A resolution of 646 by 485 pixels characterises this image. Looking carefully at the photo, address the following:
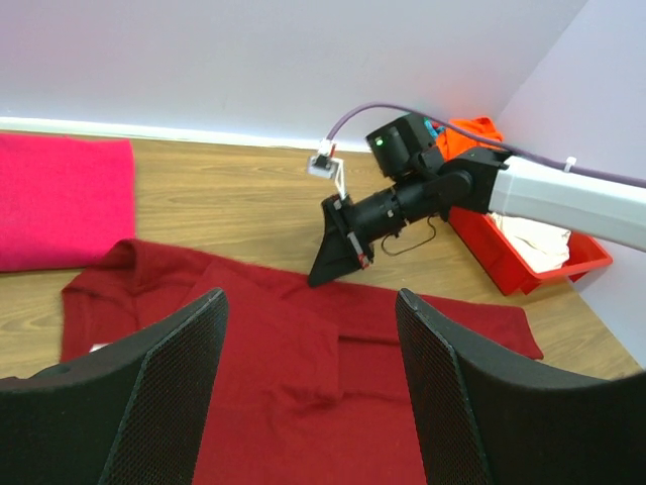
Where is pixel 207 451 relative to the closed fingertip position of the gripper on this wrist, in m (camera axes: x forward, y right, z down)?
(0.222, -0.106, 0.174)

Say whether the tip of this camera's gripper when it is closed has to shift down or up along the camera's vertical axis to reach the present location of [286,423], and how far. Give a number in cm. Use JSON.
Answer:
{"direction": "down", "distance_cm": 16.8}

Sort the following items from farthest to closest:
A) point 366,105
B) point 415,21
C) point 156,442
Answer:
1. point 366,105
2. point 415,21
3. point 156,442

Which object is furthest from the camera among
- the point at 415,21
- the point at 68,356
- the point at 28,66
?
the point at 415,21

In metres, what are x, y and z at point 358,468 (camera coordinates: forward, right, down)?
(0.411, 0.035, 0.232)

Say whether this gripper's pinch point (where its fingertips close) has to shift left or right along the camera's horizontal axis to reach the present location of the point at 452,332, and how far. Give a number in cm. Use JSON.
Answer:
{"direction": "right", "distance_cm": 3.8}

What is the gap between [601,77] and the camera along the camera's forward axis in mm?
785

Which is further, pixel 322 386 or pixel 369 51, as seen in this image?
pixel 369 51

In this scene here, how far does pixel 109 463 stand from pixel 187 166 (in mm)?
604

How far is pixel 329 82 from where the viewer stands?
722 millimetres

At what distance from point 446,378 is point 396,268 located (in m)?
0.565

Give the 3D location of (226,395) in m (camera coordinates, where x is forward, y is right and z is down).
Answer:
(0.411, -0.103, 0.155)

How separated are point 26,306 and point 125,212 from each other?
15.0 cm

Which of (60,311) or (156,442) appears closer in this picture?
(156,442)

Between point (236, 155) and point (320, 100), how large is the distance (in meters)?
0.195

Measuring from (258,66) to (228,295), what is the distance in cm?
39.0

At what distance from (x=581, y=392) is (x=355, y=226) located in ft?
1.476

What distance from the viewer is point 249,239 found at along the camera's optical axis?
22.44 inches

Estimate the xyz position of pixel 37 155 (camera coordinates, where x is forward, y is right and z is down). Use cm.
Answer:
(49.0, -36.1, -11.6)

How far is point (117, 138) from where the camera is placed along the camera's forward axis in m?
0.611

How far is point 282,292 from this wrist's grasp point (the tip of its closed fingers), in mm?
381

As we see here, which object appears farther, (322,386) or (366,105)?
(366,105)

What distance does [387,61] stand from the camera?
2.399ft

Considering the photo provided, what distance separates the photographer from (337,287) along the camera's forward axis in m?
0.569

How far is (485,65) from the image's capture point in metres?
0.829

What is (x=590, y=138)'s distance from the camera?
81.2cm

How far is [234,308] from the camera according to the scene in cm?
47.9
